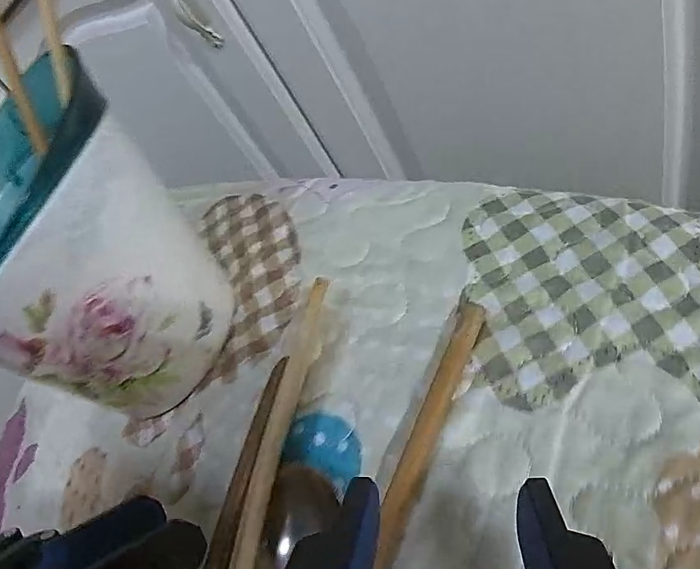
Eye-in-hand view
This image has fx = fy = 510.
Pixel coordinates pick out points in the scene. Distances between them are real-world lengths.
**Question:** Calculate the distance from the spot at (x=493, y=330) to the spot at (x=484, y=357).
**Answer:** 11 mm

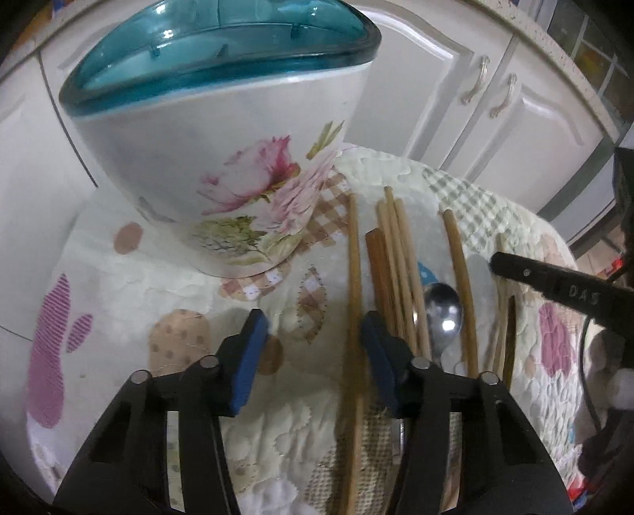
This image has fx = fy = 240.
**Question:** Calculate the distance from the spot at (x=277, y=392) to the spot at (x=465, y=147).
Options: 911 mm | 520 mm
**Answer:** 520 mm

